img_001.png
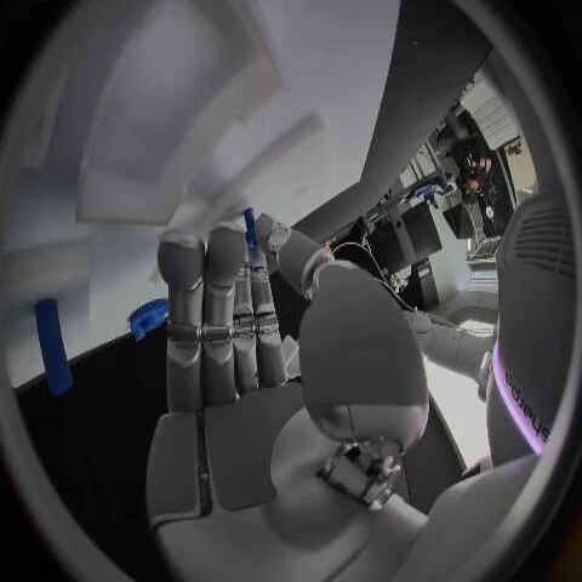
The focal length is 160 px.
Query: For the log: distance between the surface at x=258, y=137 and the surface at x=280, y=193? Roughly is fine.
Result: Approx. 64 mm
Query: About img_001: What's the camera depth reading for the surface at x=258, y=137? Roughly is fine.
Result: Approx. 69 mm
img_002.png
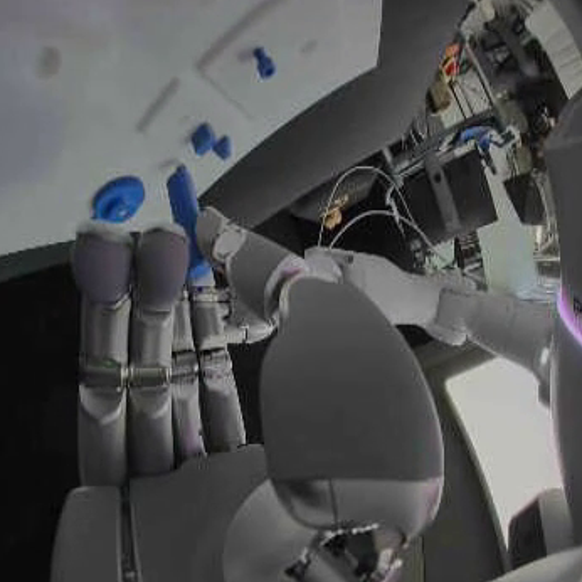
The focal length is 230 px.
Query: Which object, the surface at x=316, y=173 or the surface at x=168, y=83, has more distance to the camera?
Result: The surface at x=316, y=173
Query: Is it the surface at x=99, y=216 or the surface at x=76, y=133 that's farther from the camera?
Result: The surface at x=99, y=216
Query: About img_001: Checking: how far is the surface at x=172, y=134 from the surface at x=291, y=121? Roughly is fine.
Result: Approx. 57 mm
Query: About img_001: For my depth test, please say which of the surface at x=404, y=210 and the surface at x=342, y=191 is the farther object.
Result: The surface at x=404, y=210
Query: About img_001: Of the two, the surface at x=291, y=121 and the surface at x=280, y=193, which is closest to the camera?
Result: The surface at x=291, y=121
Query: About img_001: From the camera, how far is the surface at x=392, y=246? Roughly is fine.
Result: Approx. 1006 mm
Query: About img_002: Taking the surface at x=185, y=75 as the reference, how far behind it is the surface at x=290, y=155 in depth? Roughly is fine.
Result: Approx. 261 mm
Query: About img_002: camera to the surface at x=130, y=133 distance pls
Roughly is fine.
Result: Approx. 144 mm
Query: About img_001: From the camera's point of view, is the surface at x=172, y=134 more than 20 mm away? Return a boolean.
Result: True
